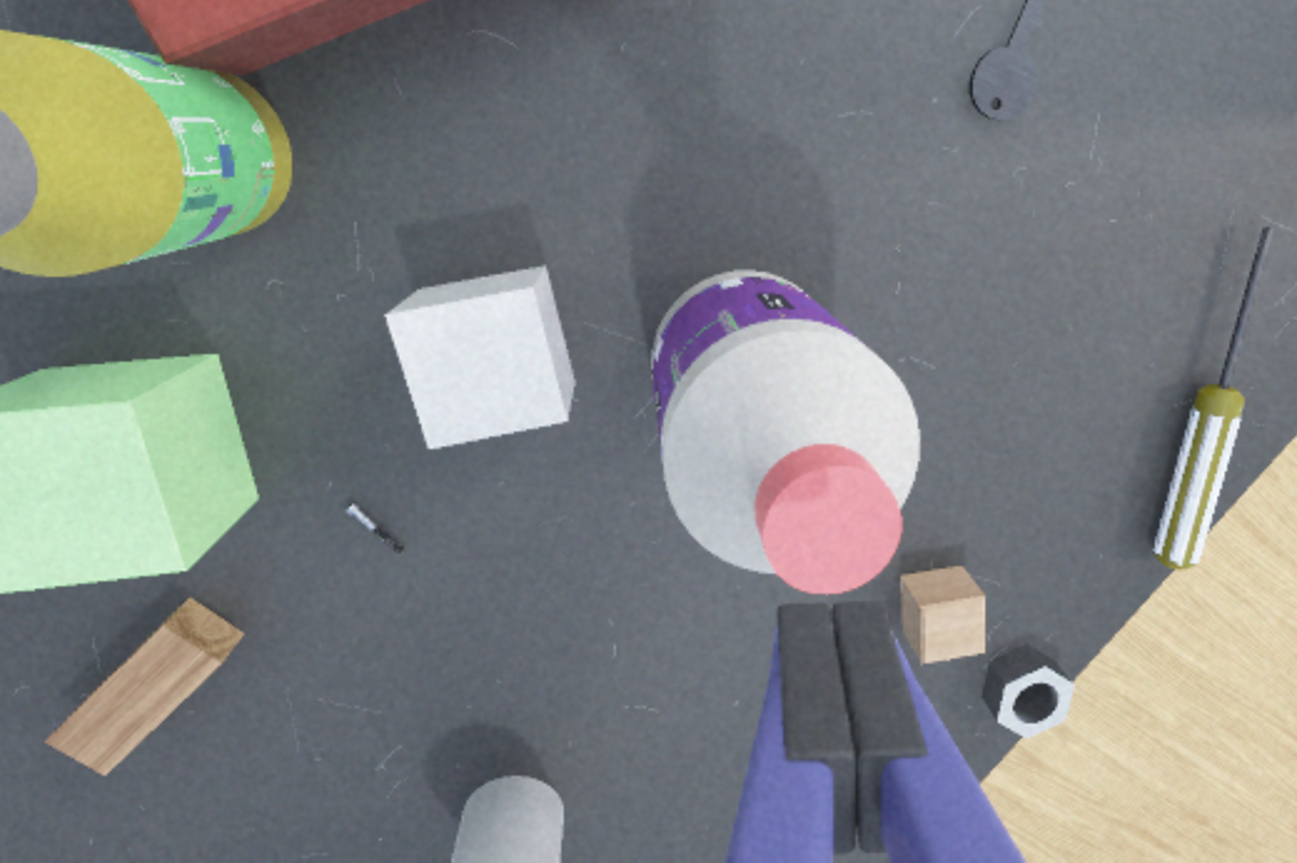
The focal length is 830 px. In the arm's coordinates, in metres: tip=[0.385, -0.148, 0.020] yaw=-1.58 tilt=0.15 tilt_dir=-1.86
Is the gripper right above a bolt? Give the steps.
Bolt: pixel (372, 527)
Where the gripper would land: (792, 546)
Error right in the image ≈ -0.129 m
Error up in the image ≈ -0.048 m, ignoring height (the point only appears above the landing spot because of the viewpoint)
Image right, in the arm's axes = (cos(yaw), sin(yaw)) = (cos(-1.58), sin(-1.58)) = (-0.009, -1.000)
Image up, in the arm's axes = (-sin(yaw), cos(yaw)) = (1.000, -0.009)
Move = error right · image right + error up · image up = -0.129 · (-0.009, -1.000) + (-0.048) · (1.000, -0.009) = (-0.047, 0.129) m
Target = tip + move = (0.385, -0.148) + (-0.047, 0.129) = (0.338, -0.019) m
Distance to move = √((-0.047)² + 0.129²) = 0.137 m
Lined up (within 0.02 m)? 0.137 ≥ 0.02, so no
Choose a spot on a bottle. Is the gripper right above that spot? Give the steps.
Bottle: pixel (781, 432)
Where the gripper would land: (792, 546)
Error right in the image ≈ 0.003 m
Error up in the image ≈ 0.018 m
Image right, in the arm's axes = (cos(yaw), sin(yaw)) = (cos(-1.58), sin(-1.58)) = (-0.009, -1.000)
Image up, in the arm's axes = (-sin(yaw), cos(yaw)) = (1.000, -0.009)
Move = error right · image right + error up · image up = 0.003 · (-0.009, -1.000) + 0.018 · (1.000, -0.009) = (0.018, -0.003) m
Target = tip + move = (0.385, -0.148) + (0.018, -0.003) = (0.403, -0.151) m
Distance to move = √(0.018² + (-0.003)²) = 0.018 m
Lined up (within 0.02 m)? 0.018 < 0.02, so yes
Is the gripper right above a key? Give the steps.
Key: pixel (1008, 68)
Where the gripper would land: (792, 546)
Error right in the image ≈ 0.104 m
Error up in the image ≈ 0.100 m
Image right, in the arm's axes = (cos(yaw), sin(yaw)) = (cos(-1.58), sin(-1.58)) = (-0.009, -1.000)
Image up, in the arm's axes = (-sin(yaw), cos(yaw)) = (1.000, -0.009)
Move = error right · image right + error up · image up = 0.104 · (-0.009, -1.000) + 0.100 · (1.000, -0.009) = (0.099, -0.105) m
Target = tip + move = (0.385, -0.148) + (0.099, -0.105) = (0.484, -0.253) m
Distance to move = √(0.099² + (-0.105)²) = 0.144 m
Lined up (within 0.02 m)? 0.144 ≥ 0.02, so no
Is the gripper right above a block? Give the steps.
Block: pixel (485, 357)
Where the gripper would land: (792, 546)
Error right in the image ≈ -0.073 m
Error up in the image ≈ 0.021 m
Image right, in the arm's axes = (cos(yaw), sin(yaw)) = (cos(-1.58), sin(-1.58)) = (-0.009, -1.000)
Image up, in the arm's axes = (-sin(yaw), cos(yaw)) = (1.000, -0.009)
Move = error right · image right + error up · image up = -0.073 · (-0.009, -1.000) + 0.021 · (1.000, -0.009) = (0.022, 0.073) m
Target = tip + move = (0.385, -0.148) + (0.022, 0.073) = (0.407, -0.075) m
Distance to move = √(0.022² + 0.073²) = 0.076 m
Lined up (within 0.02 m)? 0.076 ≥ 0.02, so no
